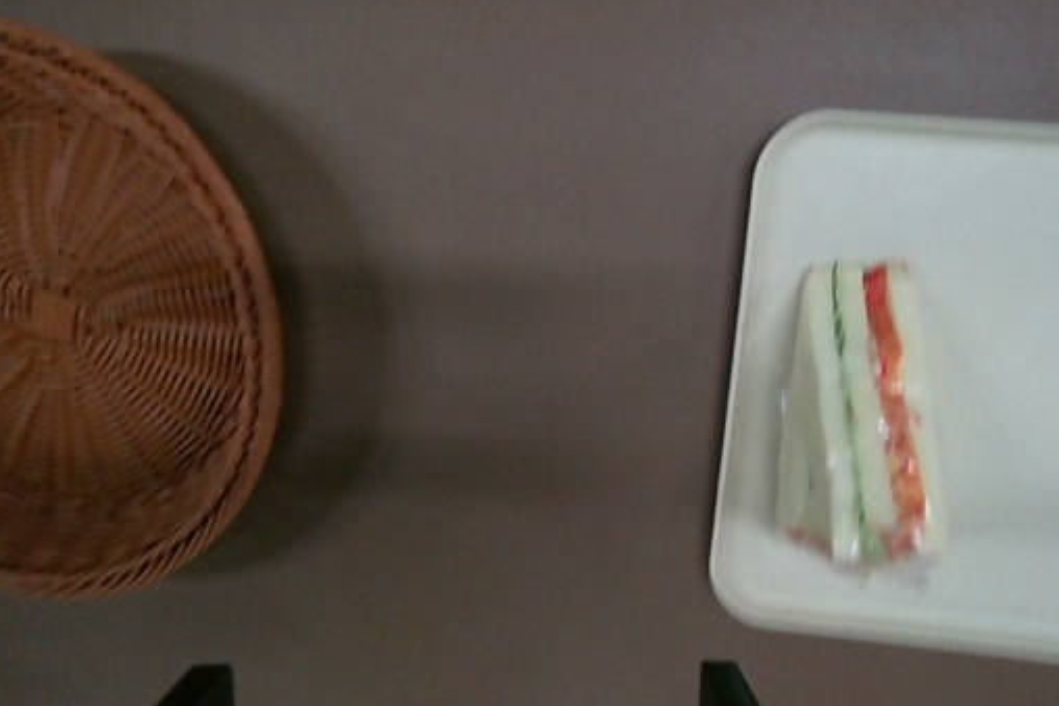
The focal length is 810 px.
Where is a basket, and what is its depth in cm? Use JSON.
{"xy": [96, 361], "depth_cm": 44.1}
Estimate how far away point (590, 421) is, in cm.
43.5
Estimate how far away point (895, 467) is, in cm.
33.2
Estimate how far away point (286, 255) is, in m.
0.433
